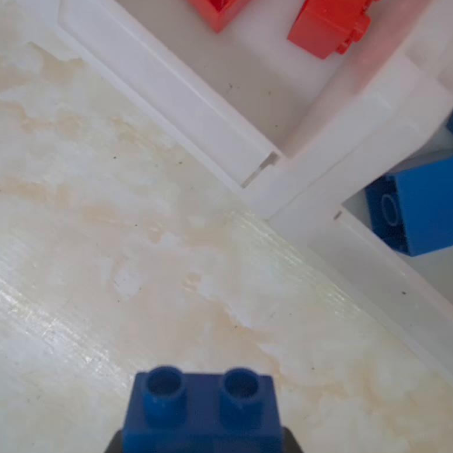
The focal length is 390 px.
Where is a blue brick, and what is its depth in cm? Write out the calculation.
Pixel: (434, 204)
Edges: (428, 164), (451, 245)
Apparent size = sqrt((451 - 428)^2 + (245 - 164)^2) = 84 px
Actual size ≈ 3.1 cm
Distance from the camera = focal length * actual size / apparent size = 390 * 3.1 / 84 = 14.4 cm
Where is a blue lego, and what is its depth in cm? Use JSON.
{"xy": [204, 435], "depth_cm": 7.7}
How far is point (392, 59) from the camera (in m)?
0.10
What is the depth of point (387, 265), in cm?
14.2
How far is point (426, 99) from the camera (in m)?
0.10
